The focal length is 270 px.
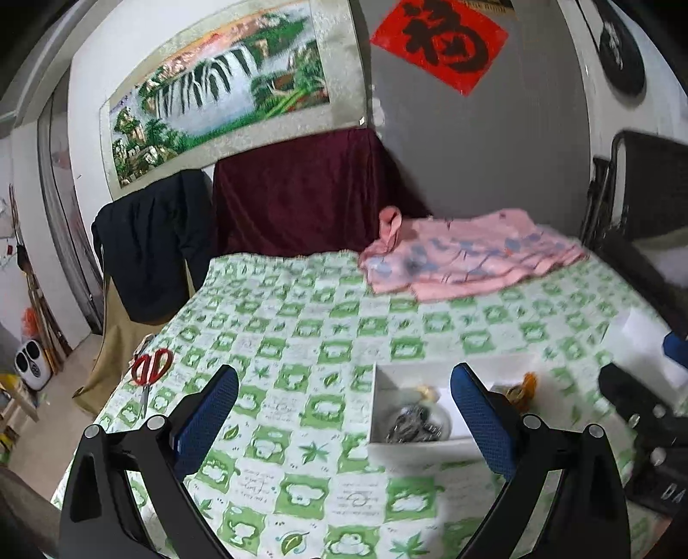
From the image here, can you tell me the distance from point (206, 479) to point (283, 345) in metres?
0.217

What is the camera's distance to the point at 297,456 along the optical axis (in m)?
0.216

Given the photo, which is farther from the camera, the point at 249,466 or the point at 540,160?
the point at 540,160

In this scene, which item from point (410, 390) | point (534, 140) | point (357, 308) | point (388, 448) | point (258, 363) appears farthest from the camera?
point (534, 140)

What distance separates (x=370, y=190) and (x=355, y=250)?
14.1 cm

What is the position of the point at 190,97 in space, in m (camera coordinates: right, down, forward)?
(-0.526, -0.661, 0.597)

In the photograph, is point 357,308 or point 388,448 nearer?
point 388,448

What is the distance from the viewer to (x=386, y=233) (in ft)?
1.870

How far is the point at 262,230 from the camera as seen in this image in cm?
62.9

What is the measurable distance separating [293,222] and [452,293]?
399 mm

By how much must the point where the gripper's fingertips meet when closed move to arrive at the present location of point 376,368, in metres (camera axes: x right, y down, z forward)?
(0.031, 0.041, 0.127)

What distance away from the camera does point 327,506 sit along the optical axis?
0.170 meters

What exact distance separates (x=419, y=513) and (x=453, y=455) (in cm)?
5.9

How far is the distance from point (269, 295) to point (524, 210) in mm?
798

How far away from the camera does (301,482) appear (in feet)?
0.629

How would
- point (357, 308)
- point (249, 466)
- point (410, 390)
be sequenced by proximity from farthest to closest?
point (357, 308), point (410, 390), point (249, 466)

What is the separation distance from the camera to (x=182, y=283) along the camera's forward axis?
783 millimetres

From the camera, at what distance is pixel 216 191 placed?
59.3 cm

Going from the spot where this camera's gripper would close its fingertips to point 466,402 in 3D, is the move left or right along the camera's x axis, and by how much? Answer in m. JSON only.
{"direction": "right", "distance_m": 0.049}

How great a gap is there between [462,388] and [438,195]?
74.6cm

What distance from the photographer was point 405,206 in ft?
2.489

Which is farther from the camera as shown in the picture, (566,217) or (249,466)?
(566,217)

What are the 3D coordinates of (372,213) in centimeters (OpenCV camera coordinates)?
(6.0, -17.6, 56.6)

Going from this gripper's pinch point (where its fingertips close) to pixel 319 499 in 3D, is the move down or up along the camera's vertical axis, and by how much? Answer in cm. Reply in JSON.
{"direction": "down", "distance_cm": 14.3}

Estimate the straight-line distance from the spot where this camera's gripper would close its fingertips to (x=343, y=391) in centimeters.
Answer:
17.2

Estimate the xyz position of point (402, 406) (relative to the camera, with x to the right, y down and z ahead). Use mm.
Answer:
(59, 118, 252)

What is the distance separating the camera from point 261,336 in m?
0.389
